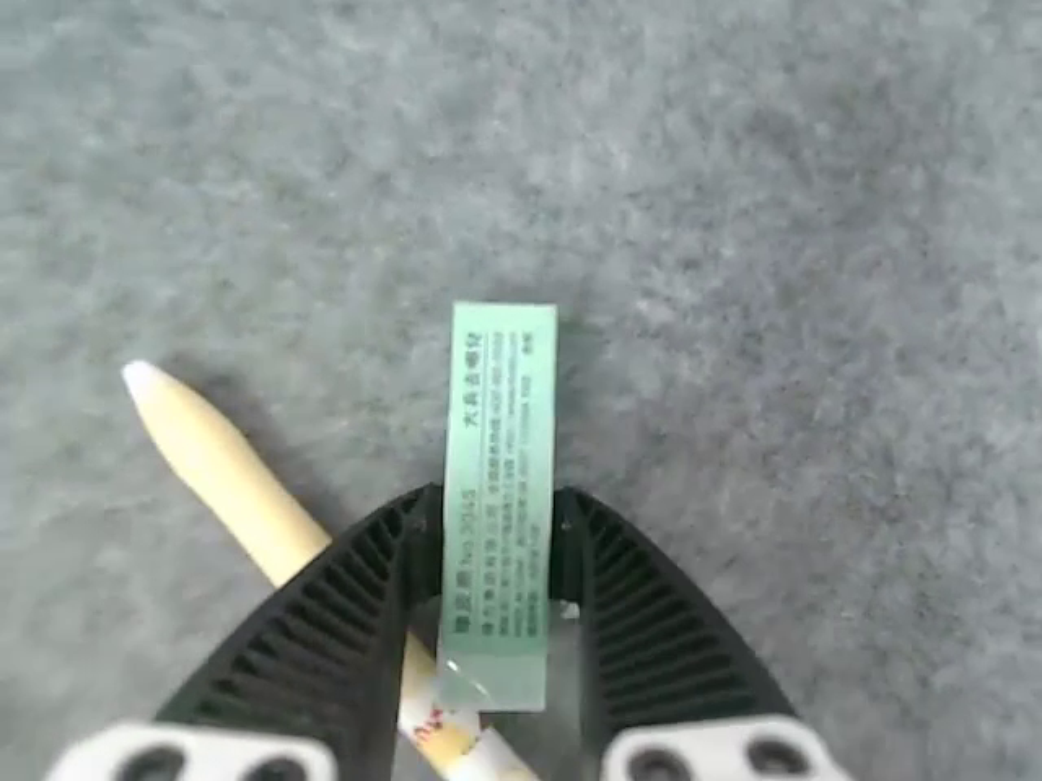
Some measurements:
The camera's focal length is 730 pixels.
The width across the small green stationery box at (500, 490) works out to 17 millimetres.
